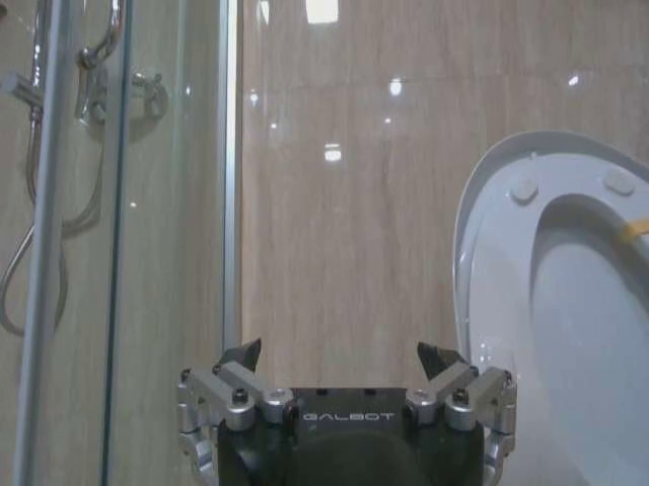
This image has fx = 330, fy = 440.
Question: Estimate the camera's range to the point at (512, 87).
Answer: 77.9 centimeters

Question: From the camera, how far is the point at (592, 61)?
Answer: 76.8 centimeters

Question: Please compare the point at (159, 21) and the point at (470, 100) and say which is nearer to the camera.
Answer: the point at (159, 21)

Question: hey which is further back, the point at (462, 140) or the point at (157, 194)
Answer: the point at (462, 140)

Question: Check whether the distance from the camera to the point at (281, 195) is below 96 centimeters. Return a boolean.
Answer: true

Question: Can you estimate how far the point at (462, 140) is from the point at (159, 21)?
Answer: 63.6 centimeters

